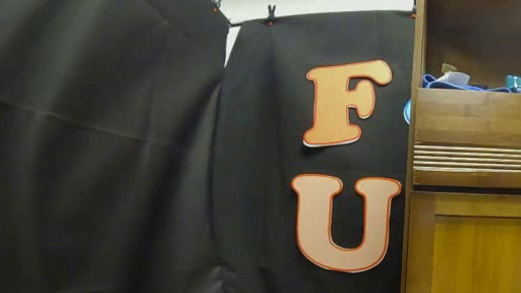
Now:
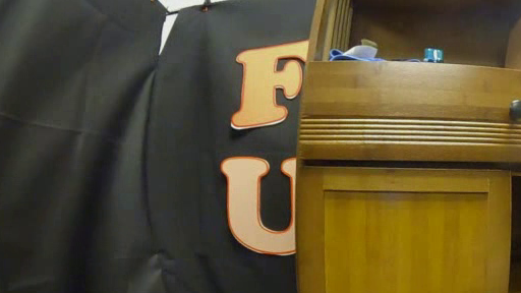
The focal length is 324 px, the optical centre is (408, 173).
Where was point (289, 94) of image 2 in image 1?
[363, 113]
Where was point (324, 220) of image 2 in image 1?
[433, 243]
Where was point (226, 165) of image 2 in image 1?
[297, 182]
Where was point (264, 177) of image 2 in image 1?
[336, 195]
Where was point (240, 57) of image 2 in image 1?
[311, 74]
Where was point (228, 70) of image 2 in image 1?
[297, 86]
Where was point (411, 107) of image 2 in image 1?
[518, 137]
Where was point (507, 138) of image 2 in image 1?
out of view
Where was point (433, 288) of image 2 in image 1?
out of view
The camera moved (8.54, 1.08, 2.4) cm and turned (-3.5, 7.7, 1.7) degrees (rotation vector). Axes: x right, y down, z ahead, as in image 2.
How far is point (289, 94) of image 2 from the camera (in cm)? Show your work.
Match in image 1: (363, 113)
Lens distortion: too large to triangulate
Depth ~ 88.6 cm
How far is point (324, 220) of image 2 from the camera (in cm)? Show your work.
Match in image 1: (433, 243)
Lens distortion: too large to triangulate
Depth ~ 39.3 cm
